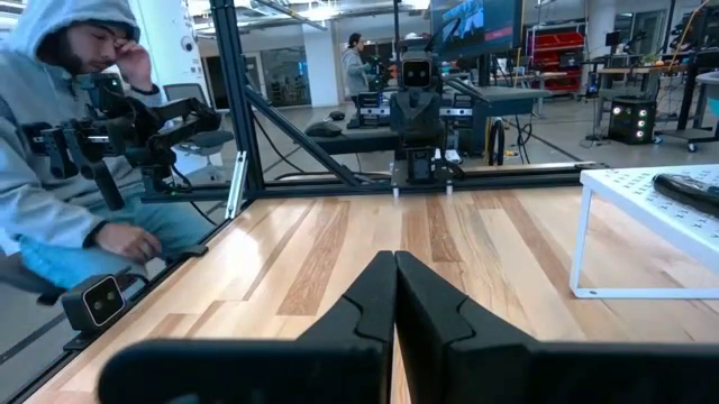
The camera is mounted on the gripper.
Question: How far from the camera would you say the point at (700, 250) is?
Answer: Roughly 20.8 cm from the viewpoint.

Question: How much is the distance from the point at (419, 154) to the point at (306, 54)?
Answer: Close to 387.3 cm.

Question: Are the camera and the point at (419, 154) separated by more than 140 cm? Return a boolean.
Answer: False

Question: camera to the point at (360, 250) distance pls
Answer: Its depth is about 53.1 cm.

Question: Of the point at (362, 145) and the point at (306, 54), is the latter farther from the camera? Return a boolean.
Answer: True

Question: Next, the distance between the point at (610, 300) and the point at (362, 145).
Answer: They're about 82.7 cm apart.

